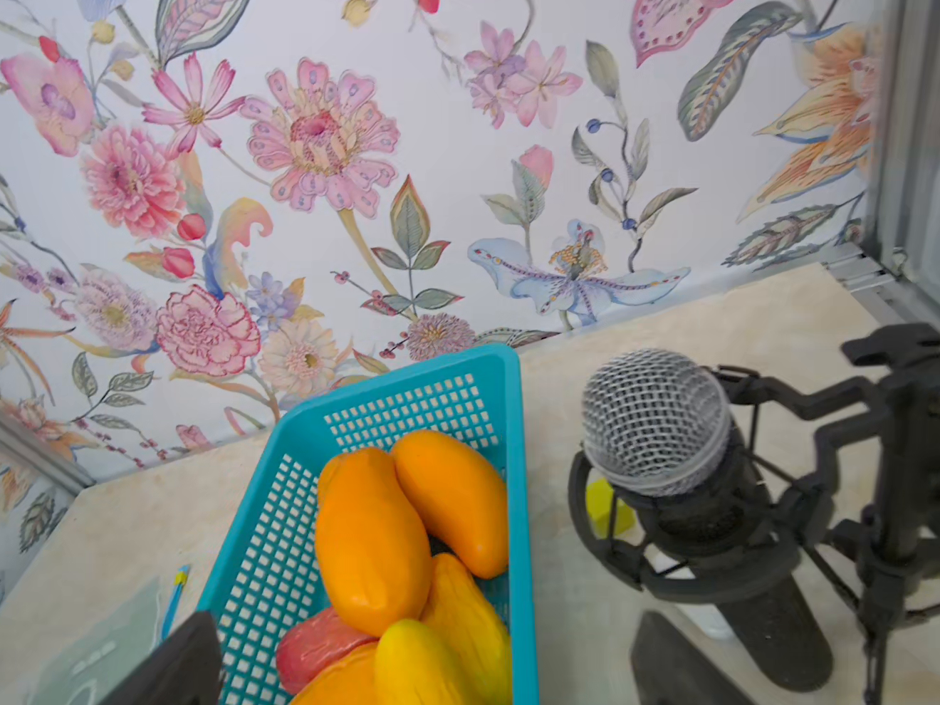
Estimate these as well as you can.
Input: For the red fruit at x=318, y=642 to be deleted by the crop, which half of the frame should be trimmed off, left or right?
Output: left
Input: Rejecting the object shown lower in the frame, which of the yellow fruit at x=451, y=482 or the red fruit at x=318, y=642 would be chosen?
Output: the yellow fruit
